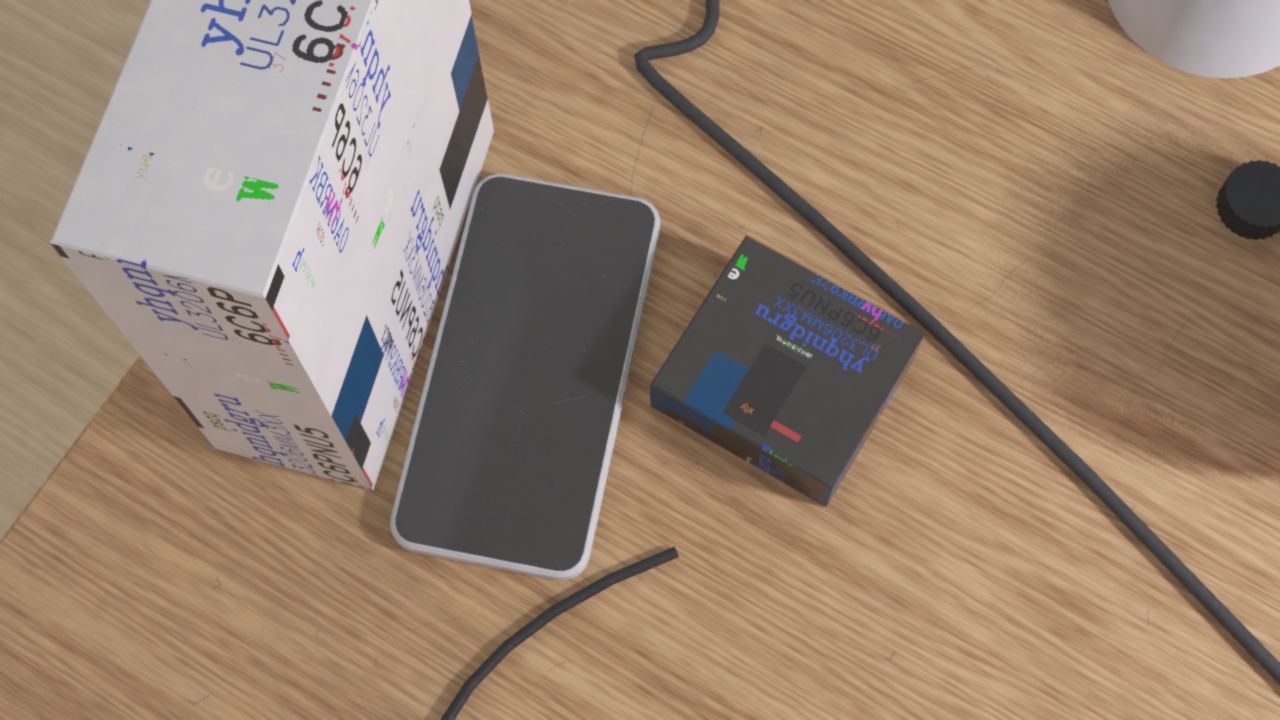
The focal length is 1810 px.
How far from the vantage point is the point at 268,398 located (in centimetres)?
59.0

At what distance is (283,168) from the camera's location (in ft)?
1.650

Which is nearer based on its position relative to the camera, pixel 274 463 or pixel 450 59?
pixel 450 59

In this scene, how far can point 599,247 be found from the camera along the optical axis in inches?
27.50

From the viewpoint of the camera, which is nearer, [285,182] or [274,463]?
[285,182]

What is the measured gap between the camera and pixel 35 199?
5.424 feet

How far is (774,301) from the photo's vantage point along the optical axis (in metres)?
0.670

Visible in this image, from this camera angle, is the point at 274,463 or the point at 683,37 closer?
the point at 274,463

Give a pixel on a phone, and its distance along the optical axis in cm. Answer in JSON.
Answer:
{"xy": [527, 378], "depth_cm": 68.1}

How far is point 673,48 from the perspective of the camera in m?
0.730

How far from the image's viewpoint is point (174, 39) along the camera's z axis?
20.35 inches

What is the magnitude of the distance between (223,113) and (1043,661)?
348 millimetres

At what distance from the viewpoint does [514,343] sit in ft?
2.249

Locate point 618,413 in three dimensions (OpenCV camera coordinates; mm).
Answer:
(-8, 20, 677)

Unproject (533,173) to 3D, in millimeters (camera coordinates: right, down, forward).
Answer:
(-42, -74, 718)

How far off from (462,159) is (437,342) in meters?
0.070

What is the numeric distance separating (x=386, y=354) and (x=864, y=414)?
0.173 meters

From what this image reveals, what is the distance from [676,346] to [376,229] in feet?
0.433

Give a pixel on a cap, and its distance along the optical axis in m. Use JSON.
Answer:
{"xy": [1251, 200], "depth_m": 0.697}
